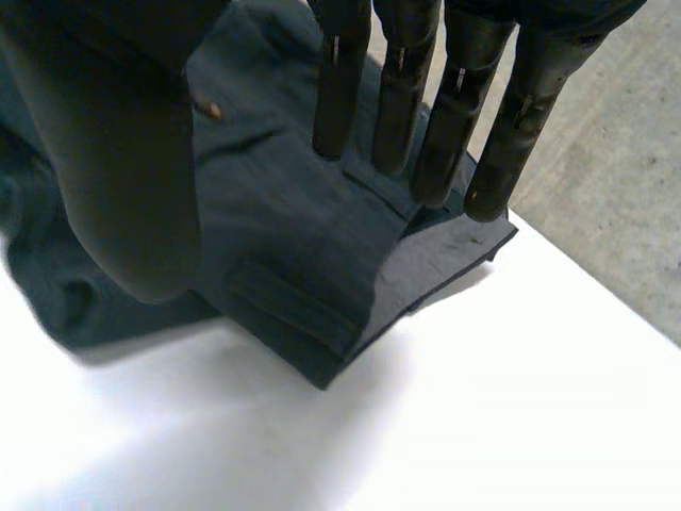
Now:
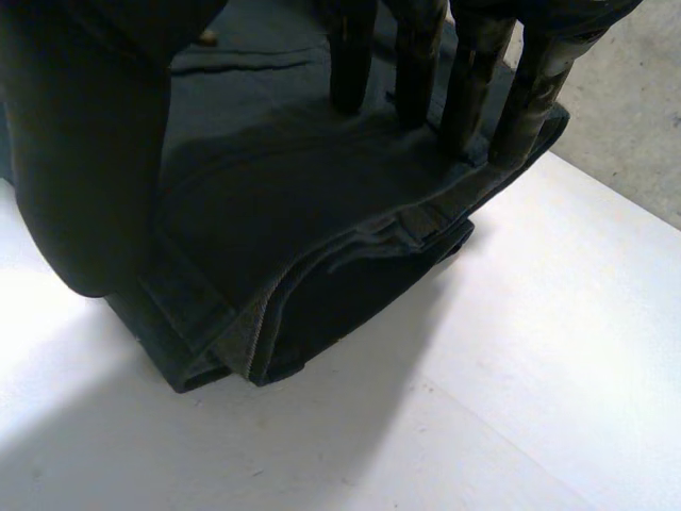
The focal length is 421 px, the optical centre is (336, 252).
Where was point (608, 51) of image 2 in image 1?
out of view
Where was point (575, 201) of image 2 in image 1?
out of view
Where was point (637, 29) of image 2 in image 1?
out of view
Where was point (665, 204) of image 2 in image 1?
out of view
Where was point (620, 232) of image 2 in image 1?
out of view
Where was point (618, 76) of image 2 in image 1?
out of view
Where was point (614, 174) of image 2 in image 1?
out of view
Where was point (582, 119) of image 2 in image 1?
out of view
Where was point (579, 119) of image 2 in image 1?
out of view
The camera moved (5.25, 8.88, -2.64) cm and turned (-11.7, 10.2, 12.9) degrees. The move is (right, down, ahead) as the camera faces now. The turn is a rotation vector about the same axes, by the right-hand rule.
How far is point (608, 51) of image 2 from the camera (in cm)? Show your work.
Same point in image 1: out of view, so can't triangulate
Depth ≈ 52.1 cm
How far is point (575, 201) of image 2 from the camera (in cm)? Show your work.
Same point in image 1: out of view, so can't triangulate
Depth ≈ 50.6 cm
